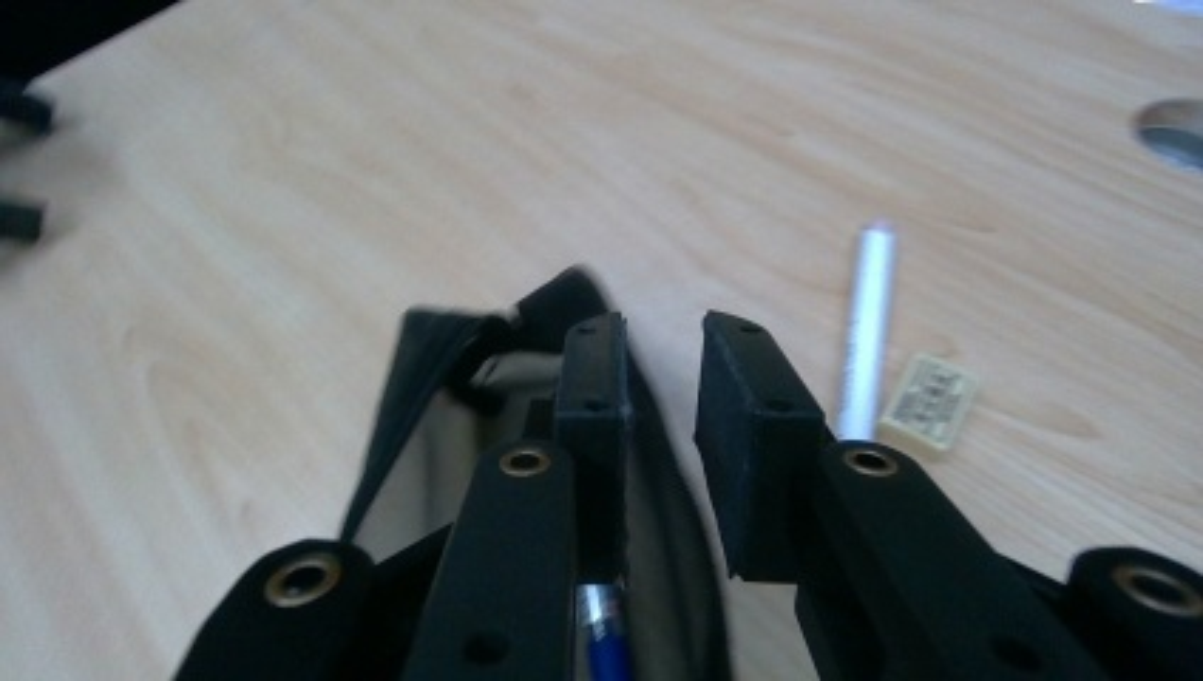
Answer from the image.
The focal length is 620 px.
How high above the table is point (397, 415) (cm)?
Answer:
roughly 6.9 cm
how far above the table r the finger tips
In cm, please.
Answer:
roughly 11.4 cm
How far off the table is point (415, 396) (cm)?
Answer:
roughly 7.0 cm
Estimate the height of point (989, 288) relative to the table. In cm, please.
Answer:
roughly 0.0 cm
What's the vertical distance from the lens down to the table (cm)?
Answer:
roughly 21.4 cm
